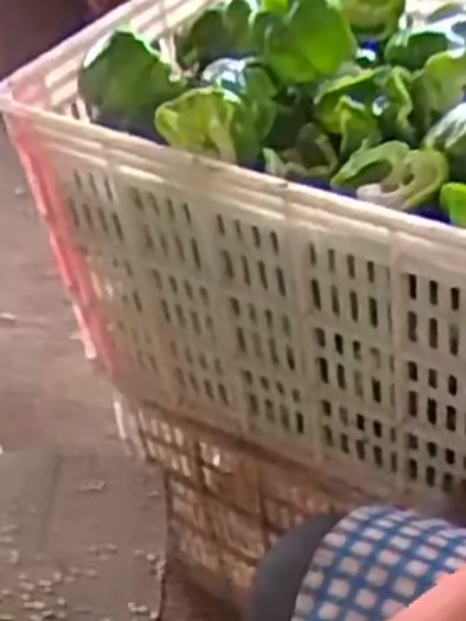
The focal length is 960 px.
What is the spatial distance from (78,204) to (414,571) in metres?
0.423

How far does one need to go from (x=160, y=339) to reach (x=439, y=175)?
29.4 cm

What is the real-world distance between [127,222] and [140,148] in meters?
0.080

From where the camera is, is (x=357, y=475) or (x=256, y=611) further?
(x=357, y=475)

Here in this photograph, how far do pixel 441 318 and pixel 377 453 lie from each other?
165 mm

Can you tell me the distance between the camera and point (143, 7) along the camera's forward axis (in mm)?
930

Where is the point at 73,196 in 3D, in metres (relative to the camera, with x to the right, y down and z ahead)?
(-0.129, -0.089, 0.822)

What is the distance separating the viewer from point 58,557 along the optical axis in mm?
711

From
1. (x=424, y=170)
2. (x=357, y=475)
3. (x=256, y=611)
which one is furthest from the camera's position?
(x=357, y=475)

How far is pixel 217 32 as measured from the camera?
94.6 cm

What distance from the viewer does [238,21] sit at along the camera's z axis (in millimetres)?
903

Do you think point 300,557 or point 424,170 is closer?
point 300,557

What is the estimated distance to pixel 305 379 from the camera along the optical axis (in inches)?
30.64

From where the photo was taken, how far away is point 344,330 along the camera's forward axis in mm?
717

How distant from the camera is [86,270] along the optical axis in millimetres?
859

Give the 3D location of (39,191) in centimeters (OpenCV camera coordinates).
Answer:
(-15.8, -9.4, 83.5)

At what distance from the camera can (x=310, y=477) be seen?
2.735ft

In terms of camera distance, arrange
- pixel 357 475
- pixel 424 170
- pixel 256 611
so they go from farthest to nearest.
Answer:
pixel 357 475
pixel 424 170
pixel 256 611

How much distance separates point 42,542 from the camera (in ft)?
2.368

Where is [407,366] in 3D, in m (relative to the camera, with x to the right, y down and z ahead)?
(0.129, 0.041, 0.700)

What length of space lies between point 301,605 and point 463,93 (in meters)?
0.413

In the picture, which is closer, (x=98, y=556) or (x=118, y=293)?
(x=98, y=556)

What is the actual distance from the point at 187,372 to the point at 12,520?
21.0 cm
